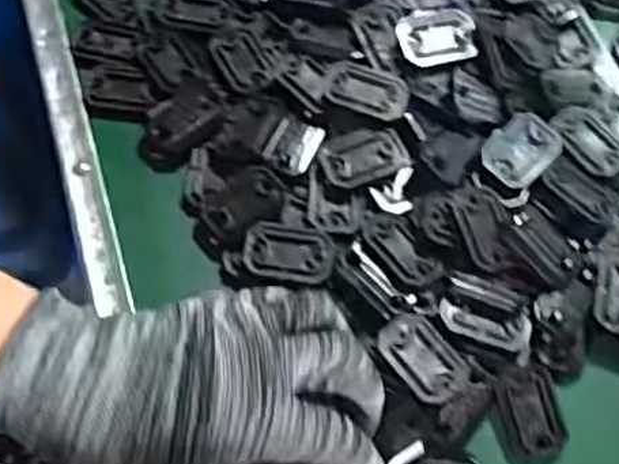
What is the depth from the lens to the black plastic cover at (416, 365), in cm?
34.8
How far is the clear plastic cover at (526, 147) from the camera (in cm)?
38.3
